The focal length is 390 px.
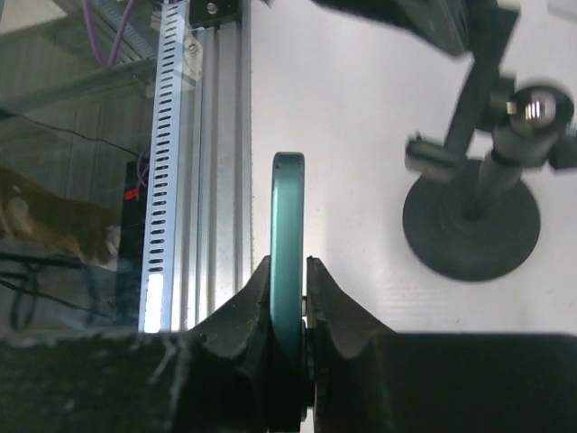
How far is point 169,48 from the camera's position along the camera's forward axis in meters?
0.504

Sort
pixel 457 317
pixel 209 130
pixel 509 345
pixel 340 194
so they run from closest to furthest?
pixel 509 345
pixel 457 317
pixel 340 194
pixel 209 130

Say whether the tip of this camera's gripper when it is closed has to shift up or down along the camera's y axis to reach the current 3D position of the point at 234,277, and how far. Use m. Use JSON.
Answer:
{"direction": "down", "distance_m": 0.043}

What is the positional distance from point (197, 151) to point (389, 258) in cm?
24.5

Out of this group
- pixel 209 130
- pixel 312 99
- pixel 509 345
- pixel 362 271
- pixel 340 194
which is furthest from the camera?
pixel 209 130

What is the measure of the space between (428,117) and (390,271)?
15.6 centimetres

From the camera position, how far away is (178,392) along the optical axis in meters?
0.035

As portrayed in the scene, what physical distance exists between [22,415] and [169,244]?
0.410 metres

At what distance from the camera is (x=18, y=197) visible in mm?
792

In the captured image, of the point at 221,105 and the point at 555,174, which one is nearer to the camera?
the point at 555,174

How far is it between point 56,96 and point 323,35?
5.427ft

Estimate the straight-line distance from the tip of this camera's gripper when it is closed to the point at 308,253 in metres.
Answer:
0.229

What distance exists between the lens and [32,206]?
819mm

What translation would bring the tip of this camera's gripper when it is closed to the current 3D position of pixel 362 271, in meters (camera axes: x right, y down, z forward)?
(0.067, 0.031, 0.210)

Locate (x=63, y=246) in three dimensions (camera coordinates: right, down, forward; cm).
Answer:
(-51.9, 7.0, 90.4)

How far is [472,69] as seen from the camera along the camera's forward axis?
0.521ft

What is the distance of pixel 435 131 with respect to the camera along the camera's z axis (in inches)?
14.72

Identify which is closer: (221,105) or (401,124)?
(401,124)

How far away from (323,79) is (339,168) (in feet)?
0.349

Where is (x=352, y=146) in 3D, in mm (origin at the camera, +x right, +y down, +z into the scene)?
(66, -71, 394)

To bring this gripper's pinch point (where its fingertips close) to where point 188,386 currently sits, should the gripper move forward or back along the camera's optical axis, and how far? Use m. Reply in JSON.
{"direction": "back", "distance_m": 0.111}

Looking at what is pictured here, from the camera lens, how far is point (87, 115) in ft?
5.315

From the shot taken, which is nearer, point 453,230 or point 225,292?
point 453,230

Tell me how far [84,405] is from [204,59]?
50.5 cm

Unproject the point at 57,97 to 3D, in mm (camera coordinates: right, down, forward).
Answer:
(-993, -509, 1687)

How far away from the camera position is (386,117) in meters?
0.392

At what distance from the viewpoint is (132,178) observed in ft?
2.788
